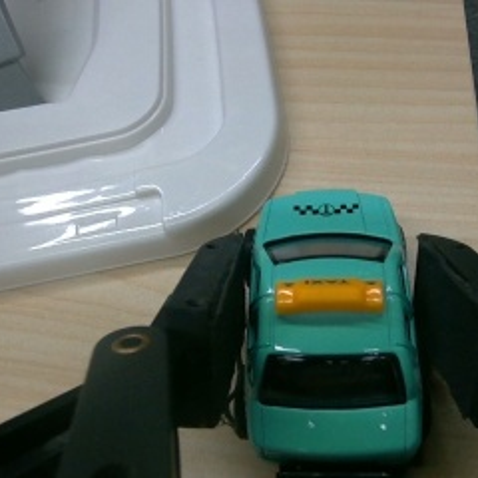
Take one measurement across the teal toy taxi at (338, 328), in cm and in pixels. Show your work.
Real size ≈ 3.3 cm
Opposite edges: (245, 328), (413, 328)
Apparent size = 413 - 245 = 168 px
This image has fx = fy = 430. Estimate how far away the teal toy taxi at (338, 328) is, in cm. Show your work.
Depth = focal length · real size / apparent size = 430 · 3.3 / 168 = 8.4 cm
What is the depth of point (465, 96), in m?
0.147
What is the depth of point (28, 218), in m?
0.124
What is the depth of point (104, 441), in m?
0.050
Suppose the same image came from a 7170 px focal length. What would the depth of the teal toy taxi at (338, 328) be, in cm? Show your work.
Depth = focal length · real size / apparent size = 7170 · 3.3 / 168 = 140.8 cm
